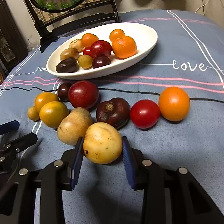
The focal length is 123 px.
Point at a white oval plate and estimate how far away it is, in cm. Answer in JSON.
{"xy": [147, 38], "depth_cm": 22.1}
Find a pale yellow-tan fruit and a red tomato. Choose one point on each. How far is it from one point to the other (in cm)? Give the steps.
Pale yellow-tan fruit: pixel (102, 142), depth ≈ 10.0 cm
Red tomato: pixel (144, 114), depth ≈ 11.9 cm
Gap across the image ≈ 4.8 cm
Depth gap = 11.9 - 10.0 = 1.9 cm
Total distance = √(gap across the image² + depth gap²) = √(4.8² + 1.9²) = 5.2 cm
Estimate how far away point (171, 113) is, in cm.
11.1
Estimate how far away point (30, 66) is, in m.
0.380
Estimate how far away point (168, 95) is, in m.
0.114
